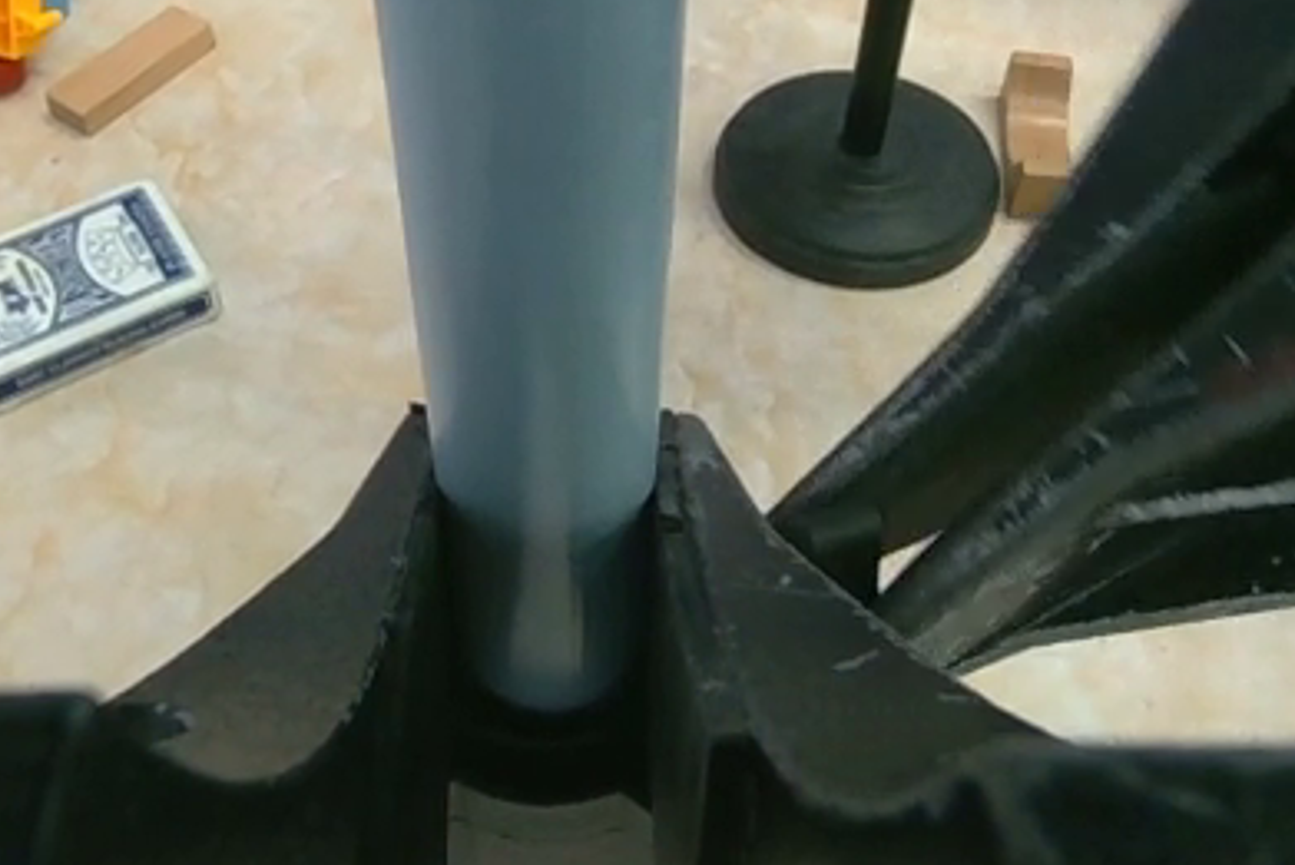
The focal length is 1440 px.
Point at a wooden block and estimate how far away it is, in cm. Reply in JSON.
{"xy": [130, 67], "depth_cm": 61.7}
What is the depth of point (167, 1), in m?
0.668
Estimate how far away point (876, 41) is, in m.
0.521
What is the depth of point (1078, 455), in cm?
15.1
